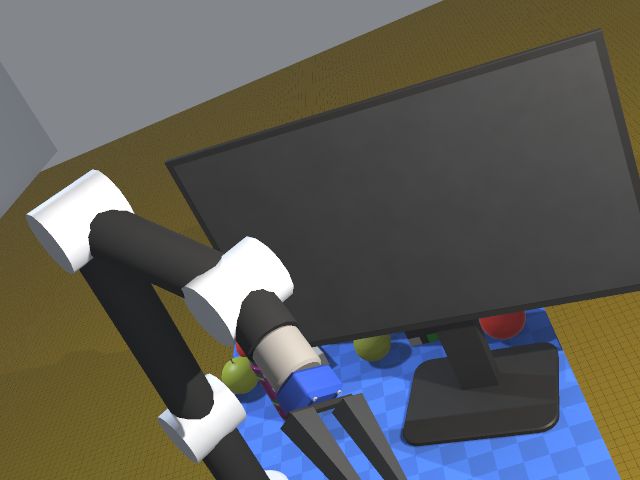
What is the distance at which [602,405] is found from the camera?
205.7 cm

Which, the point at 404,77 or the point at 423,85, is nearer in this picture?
the point at 423,85

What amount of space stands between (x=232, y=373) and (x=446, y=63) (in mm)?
3491

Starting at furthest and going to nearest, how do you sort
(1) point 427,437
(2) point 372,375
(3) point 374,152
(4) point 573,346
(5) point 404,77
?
(5) point 404,77, (4) point 573,346, (2) point 372,375, (1) point 427,437, (3) point 374,152

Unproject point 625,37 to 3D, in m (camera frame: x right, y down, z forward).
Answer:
(1.459, -0.967, 3.830)

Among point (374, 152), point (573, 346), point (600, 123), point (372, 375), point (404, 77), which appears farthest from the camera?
point (404, 77)

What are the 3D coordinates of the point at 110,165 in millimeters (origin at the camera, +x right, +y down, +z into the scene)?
(-1446, -514, 5533)

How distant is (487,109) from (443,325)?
336 mm

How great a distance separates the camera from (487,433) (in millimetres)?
1077

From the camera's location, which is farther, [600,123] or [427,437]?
[427,437]

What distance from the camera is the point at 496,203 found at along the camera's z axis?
96.2cm

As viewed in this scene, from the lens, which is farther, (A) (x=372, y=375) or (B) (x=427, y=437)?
(A) (x=372, y=375)

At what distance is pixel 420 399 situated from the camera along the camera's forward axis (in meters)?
1.185

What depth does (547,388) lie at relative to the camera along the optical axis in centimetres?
110.0

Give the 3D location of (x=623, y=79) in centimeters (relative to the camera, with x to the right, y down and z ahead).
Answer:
(131.9, -69.8, 348.5)

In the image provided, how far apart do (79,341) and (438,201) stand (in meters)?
2.879

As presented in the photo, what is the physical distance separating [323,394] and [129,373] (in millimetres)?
2543

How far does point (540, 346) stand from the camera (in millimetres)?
1173

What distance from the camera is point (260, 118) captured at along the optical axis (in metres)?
5.050

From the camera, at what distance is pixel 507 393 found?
1123mm

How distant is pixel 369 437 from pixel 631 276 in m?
0.431

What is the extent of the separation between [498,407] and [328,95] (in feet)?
12.929

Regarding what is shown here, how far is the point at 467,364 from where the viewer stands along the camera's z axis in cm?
113.4
